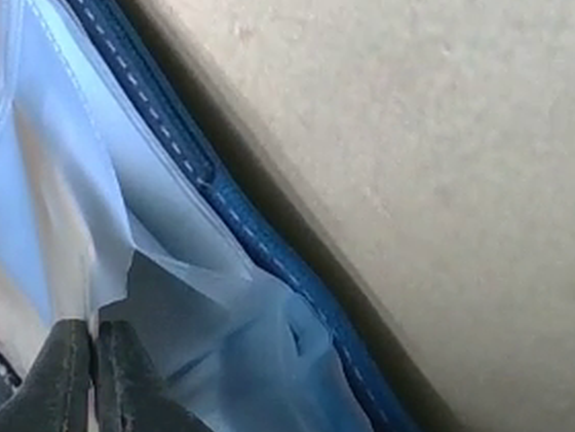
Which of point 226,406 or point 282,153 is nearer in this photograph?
point 282,153

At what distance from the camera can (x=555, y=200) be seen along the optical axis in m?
0.10

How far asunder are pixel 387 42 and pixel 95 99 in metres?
0.06

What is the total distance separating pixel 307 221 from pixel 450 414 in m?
0.03

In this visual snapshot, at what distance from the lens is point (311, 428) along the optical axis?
0.452 feet

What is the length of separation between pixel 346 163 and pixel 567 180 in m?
0.03

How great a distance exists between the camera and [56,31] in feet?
0.47

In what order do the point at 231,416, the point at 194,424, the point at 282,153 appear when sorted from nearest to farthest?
the point at 194,424 → the point at 282,153 → the point at 231,416

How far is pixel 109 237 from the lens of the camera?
0.15 m

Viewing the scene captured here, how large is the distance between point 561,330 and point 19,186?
0.11 metres

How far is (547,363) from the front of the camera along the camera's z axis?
0.11 meters

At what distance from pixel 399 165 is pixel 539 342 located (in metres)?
0.03

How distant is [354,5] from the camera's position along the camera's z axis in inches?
3.98

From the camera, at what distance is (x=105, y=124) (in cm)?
14.0

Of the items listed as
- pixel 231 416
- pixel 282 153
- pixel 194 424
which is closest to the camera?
pixel 194 424

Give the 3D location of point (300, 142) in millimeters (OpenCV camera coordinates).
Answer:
(1, -9, 119)

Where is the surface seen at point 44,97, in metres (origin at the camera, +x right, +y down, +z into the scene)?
(-0.043, -0.021, 0.154)

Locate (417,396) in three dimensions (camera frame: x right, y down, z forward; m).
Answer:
(0.017, 0.025, 0.127)

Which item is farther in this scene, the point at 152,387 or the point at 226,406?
the point at 226,406

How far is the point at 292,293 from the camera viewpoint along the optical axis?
128 mm

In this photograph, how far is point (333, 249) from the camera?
12.4 cm

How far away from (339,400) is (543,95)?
0.191 feet
